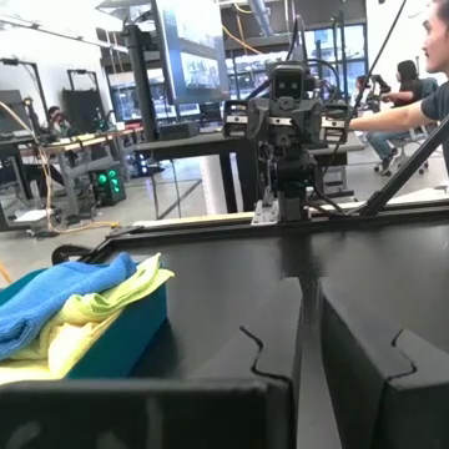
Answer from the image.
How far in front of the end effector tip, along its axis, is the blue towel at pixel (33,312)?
19.2 cm.
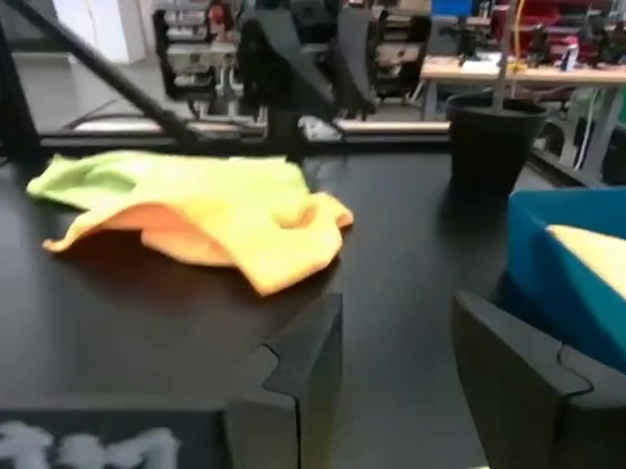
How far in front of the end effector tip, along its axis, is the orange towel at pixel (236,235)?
21.7 cm.
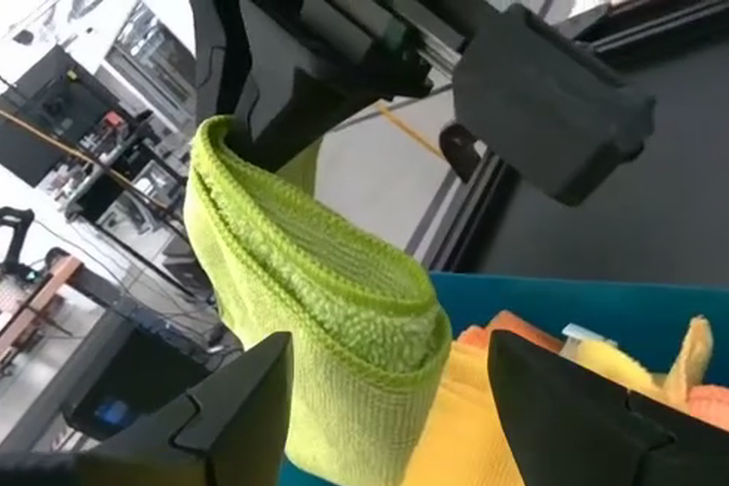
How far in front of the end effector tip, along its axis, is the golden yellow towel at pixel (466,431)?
5.7 cm.
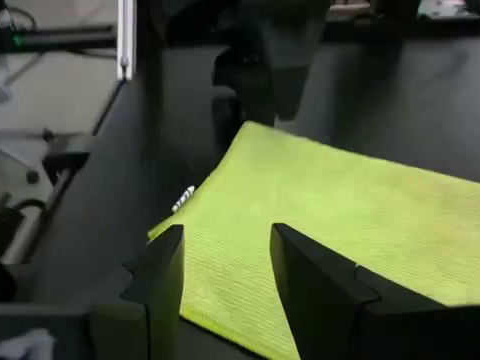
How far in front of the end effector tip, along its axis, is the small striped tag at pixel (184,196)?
11.3 cm.
